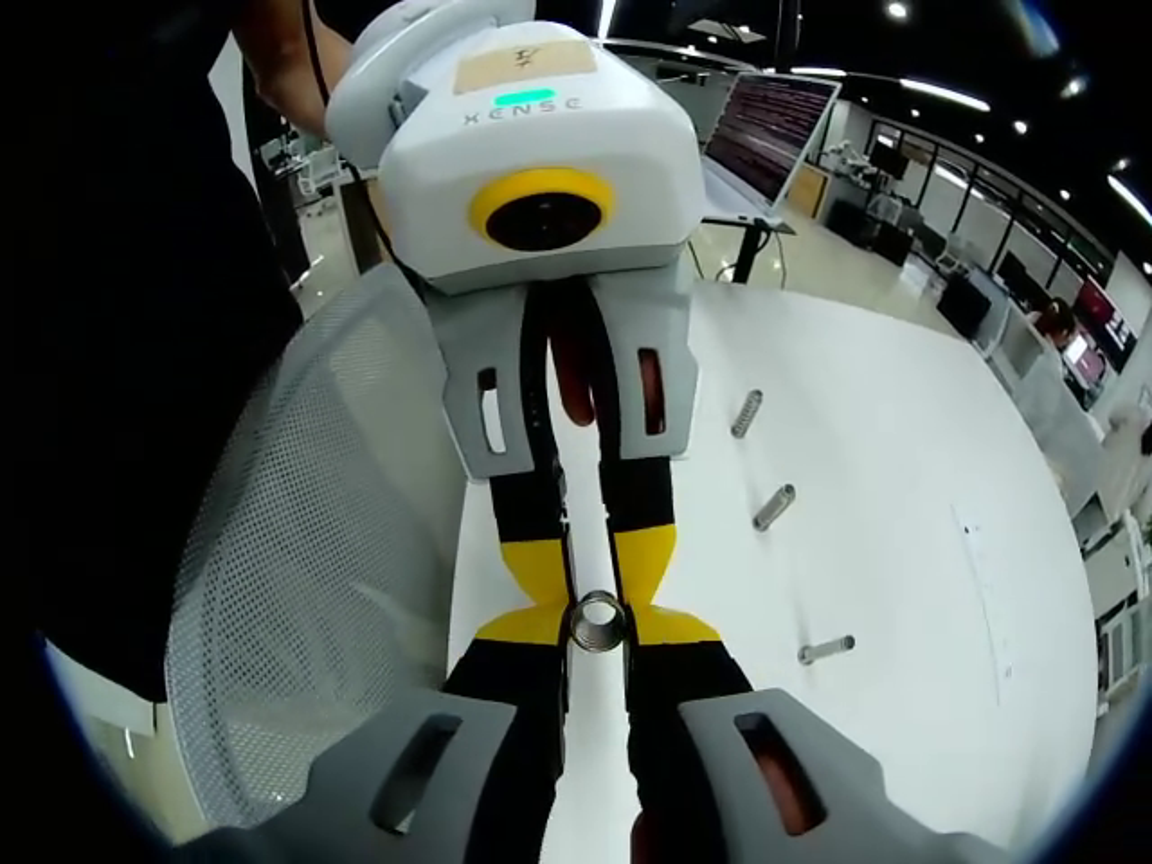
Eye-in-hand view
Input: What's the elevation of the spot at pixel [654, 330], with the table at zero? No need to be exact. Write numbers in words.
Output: Twenty-one centimetres.
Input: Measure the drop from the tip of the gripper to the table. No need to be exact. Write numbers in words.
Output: Fourteen centimetres.
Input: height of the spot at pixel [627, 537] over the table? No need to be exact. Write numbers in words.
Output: Seventeen centimetres.
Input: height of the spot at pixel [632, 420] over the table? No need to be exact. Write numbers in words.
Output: Nineteen centimetres.
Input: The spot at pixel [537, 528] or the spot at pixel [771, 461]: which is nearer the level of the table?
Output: The spot at pixel [771, 461].
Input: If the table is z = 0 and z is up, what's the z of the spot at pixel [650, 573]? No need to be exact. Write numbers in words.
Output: Sixteen centimetres.
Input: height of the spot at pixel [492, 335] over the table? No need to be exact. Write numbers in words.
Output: Twenty-one centimetres.
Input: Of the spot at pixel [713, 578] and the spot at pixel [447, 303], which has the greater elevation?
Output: The spot at pixel [447, 303].
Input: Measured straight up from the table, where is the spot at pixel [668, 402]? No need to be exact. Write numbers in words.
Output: Twenty centimetres.
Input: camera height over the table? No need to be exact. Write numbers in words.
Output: Twenty-eight centimetres.
